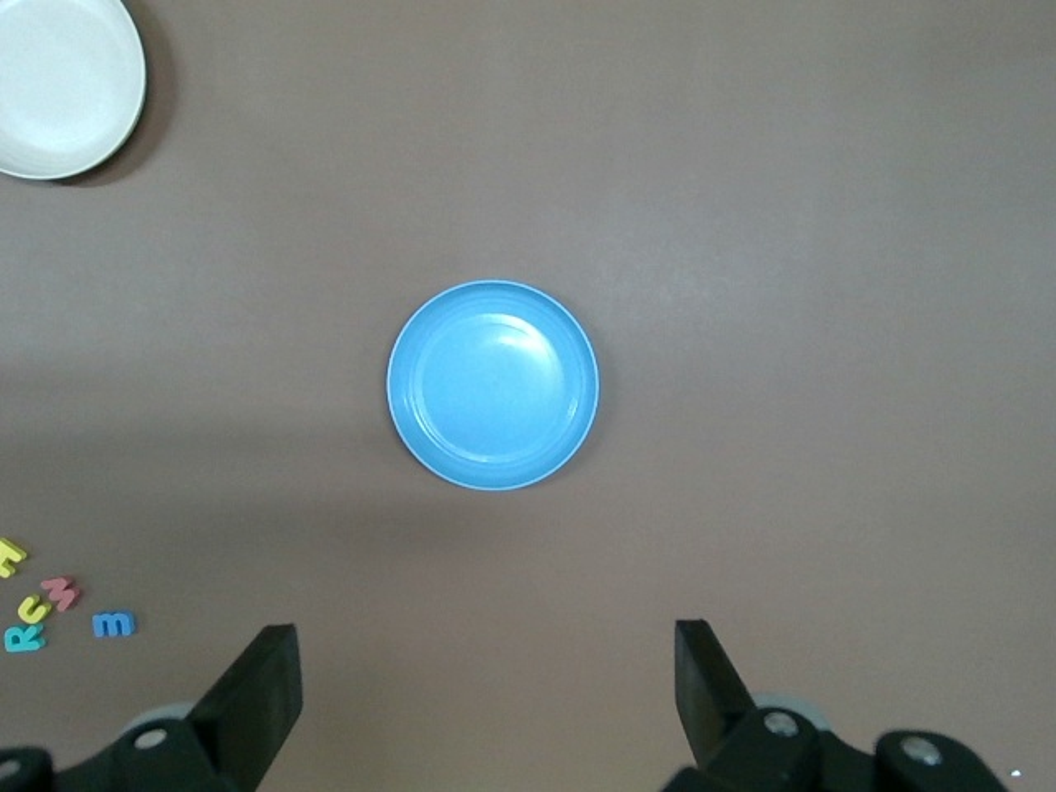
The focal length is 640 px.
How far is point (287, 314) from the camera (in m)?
0.616
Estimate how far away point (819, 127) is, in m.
0.598
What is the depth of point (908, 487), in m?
0.626
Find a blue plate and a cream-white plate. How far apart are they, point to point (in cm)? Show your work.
Blue plate: pixel (492, 385), depth ≈ 61.5 cm
Cream-white plate: pixel (66, 84), depth ≈ 59.5 cm
Difference across the image ≈ 48.9 cm
Depth difference = 61.5 - 59.5 = 2.0 cm
Distance = √(difference across the image² + depth difference²) = √(48.9² + 2.0²) = 48.9 cm
